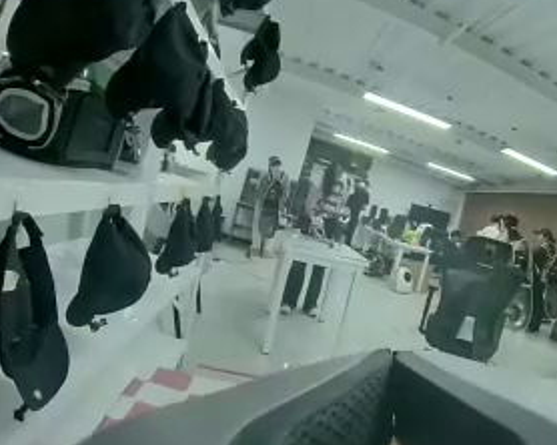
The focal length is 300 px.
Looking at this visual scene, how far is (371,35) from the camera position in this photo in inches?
103.16

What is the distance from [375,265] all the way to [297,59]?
3338 mm

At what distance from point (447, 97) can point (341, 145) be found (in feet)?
5.604

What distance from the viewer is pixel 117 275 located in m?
0.577

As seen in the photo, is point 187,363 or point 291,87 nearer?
point 187,363

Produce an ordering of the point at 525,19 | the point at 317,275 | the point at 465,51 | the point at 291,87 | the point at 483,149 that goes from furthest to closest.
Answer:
the point at 291,87, the point at 483,149, the point at 317,275, the point at 465,51, the point at 525,19

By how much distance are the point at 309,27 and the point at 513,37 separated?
6.863ft

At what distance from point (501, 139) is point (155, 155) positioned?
14.227ft

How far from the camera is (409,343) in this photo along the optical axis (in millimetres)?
2486

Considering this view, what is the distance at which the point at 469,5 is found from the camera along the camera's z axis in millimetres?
1638

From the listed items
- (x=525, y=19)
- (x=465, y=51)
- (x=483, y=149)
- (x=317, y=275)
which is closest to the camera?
(x=525, y=19)

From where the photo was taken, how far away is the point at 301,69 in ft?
12.740

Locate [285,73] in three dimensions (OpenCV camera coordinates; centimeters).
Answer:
(1.2, -204.5, 397.5)

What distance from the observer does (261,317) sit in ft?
8.559

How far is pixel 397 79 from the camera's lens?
3294mm

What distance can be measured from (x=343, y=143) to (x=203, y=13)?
12.252ft

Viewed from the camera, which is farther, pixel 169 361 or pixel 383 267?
pixel 383 267

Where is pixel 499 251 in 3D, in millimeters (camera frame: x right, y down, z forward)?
(1241, 190, 1410)

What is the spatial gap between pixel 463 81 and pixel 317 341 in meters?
3.071

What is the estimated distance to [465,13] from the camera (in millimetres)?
1743

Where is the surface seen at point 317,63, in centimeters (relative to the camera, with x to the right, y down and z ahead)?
(42.4, -212.7, 375.1)

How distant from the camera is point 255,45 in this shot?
118.9 centimetres
